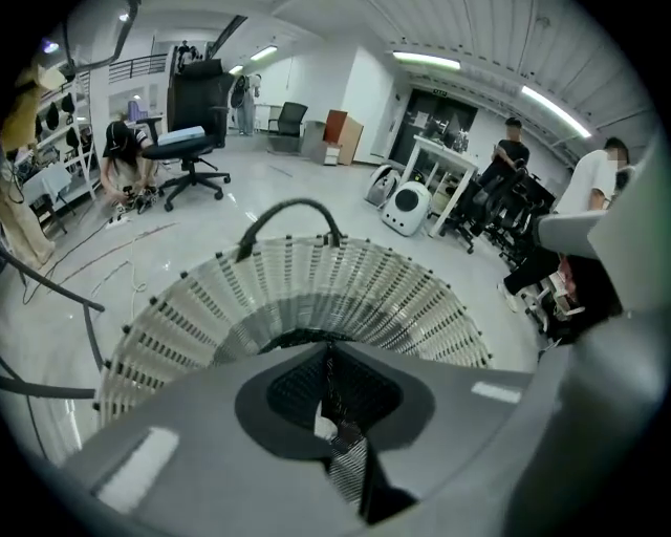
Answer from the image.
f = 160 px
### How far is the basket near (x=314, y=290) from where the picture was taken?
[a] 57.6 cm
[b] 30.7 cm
b

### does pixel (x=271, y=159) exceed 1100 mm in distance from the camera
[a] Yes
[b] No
a

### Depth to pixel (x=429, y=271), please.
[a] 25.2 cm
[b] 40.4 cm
a

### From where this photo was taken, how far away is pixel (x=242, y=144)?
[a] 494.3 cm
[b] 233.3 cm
b

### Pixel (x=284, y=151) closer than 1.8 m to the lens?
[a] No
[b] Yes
a

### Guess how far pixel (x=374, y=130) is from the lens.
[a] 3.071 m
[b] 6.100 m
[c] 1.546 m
a

